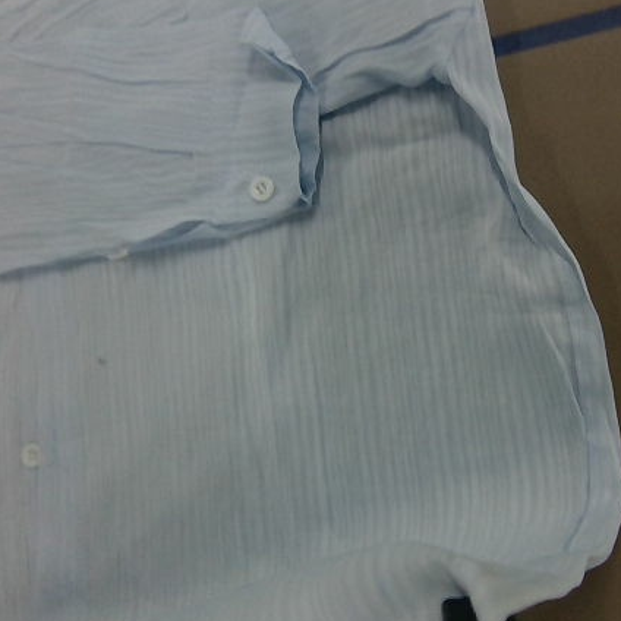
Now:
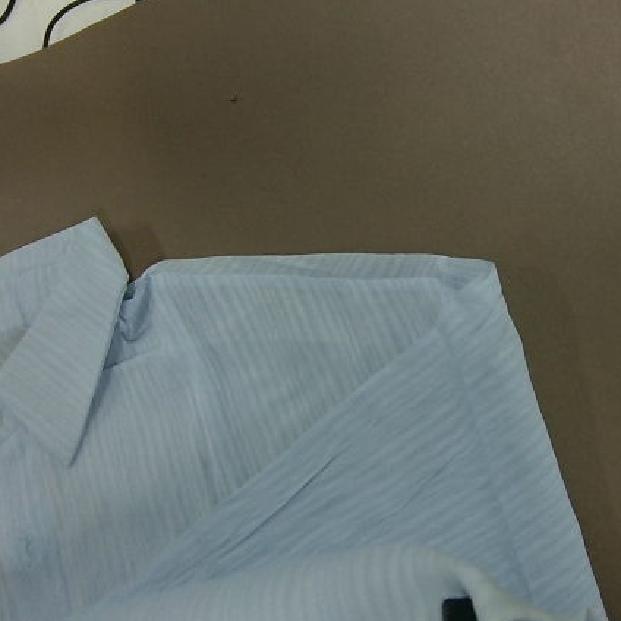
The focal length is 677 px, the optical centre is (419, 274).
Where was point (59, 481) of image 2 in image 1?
out of view
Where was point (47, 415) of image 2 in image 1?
out of view
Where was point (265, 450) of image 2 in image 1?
out of view
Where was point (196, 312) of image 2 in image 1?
out of view
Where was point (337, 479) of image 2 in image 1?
out of view
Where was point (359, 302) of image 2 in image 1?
out of view
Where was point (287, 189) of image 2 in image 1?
out of view
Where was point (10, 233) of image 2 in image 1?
out of view
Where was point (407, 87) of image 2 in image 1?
out of view
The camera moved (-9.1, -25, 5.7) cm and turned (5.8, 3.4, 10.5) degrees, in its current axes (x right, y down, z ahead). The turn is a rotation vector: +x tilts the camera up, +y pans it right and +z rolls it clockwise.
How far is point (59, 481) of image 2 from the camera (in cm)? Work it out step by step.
Same point in image 1: out of view, so can't triangulate
Depth by eye ≈ 34.0 cm
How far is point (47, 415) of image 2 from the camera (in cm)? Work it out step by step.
Same point in image 1: out of view, so can't triangulate
Depth by eye ≈ 34.5 cm
